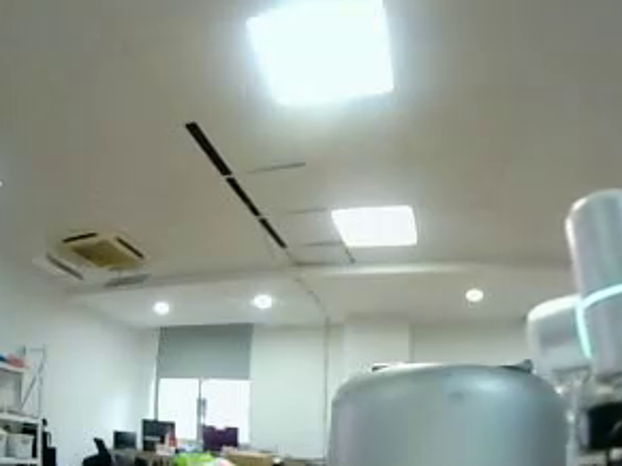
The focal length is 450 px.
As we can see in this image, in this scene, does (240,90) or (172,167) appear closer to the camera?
(240,90)

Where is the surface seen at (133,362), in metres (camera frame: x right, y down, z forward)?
(-2.536, 1.576, 5.776)

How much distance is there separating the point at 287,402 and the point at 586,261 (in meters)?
4.984

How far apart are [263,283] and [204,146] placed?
214.2 centimetres

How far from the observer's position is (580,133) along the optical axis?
7.403ft

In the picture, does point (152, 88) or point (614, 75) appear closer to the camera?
point (614, 75)

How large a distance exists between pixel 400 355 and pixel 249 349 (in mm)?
1863

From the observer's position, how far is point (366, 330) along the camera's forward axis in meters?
5.096

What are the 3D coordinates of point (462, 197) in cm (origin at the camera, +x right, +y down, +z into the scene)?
(105.8, -27.1, 310.1)

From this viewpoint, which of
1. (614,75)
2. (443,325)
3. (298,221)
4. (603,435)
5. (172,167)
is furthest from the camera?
(443,325)

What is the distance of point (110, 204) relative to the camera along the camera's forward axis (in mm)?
3360

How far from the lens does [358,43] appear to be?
1.905m

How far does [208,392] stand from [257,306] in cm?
126.2

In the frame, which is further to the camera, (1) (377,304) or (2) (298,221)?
(1) (377,304)

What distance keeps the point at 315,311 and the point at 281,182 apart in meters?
2.501

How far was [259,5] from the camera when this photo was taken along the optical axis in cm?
181.2

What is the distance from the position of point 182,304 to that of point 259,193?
8.212 ft

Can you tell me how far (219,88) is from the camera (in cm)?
229.5

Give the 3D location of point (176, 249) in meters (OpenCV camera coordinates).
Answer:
(-1.274, 0.094, 4.150)

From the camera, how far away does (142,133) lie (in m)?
2.609

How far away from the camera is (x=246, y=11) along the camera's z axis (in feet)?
6.047

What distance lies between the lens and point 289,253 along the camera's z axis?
4.158 metres

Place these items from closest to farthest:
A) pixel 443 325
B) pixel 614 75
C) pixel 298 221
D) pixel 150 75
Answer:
pixel 614 75, pixel 150 75, pixel 298 221, pixel 443 325
